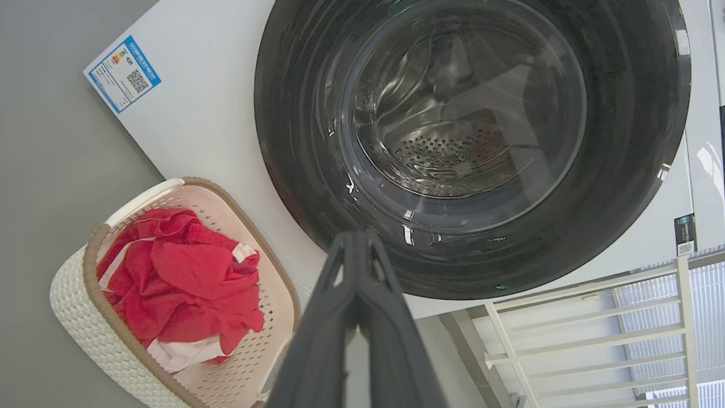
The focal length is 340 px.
Comparing how far the white railing seen at (x=583, y=340) and the door seen at (x=472, y=111) are from the camera, the nearer is the door.
As the crow flies, the white railing seen at (x=583, y=340) to the spot at pixel (x=213, y=278) is 148.7 cm.
Of the spot at pixel (x=319, y=252) and the spot at pixel (x=46, y=388), the one farther from the camera is the spot at pixel (x=319, y=252).
Between the spot at pixel (x=68, y=13) and the spot at pixel (x=11, y=170), the one that lies farther from the camera is the spot at pixel (x=68, y=13).
The camera is separated from the spot at pixel (x=603, y=246) by 38.9 cm.
Of the spot at pixel (x=596, y=389) and the spot at pixel (x=213, y=278), the camera is closer to the spot at pixel (x=213, y=278).
